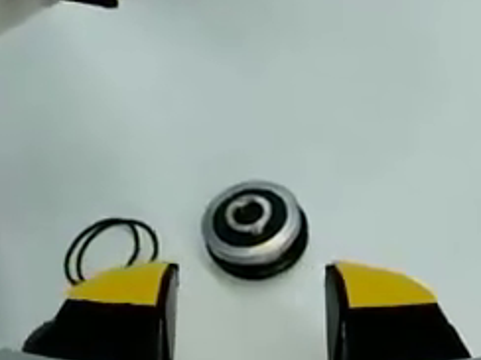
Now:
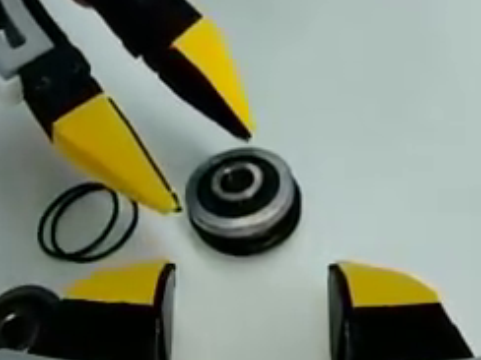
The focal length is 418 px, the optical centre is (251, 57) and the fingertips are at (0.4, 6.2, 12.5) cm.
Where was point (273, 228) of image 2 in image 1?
[283, 254]
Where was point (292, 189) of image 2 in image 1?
[299, 218]
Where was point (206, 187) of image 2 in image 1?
[220, 220]
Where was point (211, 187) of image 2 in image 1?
[225, 220]
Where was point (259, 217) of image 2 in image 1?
[270, 245]
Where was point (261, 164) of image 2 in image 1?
[269, 196]
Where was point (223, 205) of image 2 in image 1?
[237, 236]
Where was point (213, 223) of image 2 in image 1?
[229, 252]
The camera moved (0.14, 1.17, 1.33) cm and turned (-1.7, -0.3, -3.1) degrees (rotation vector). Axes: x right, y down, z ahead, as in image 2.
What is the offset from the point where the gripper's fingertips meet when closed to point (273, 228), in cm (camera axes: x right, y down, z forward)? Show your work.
Match in image 1: (283, 254)
Lens distortion: too large to triangulate
Depth by eye ≈ 13.9 cm
Right of the camera ≈ 0.8 cm
Down from the camera ≈ 6.0 cm
From the fingertips = (right, down, depth) - fingertips = (0.8, 6.0, 13.9) - (0.4, 6.2, 12.5) = (0.4, -0.2, 1.4) cm
Would the fingertips close on that exact spot? maybe
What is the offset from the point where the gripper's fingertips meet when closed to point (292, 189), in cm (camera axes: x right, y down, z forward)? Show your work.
Match in image 1: (299, 218)
Lens distortion: too large to triangulate
Depth by eye ≈ 14.9 cm
Right of the camera ≈ 1.5 cm
Down from the camera ≈ 4.9 cm
From the fingertips = (right, down, depth) - fingertips = (1.5, 4.9, 14.9) - (0.4, 6.2, 12.5) = (1.1, -1.3, 2.4) cm
Would the fingertips close on that exact spot? no
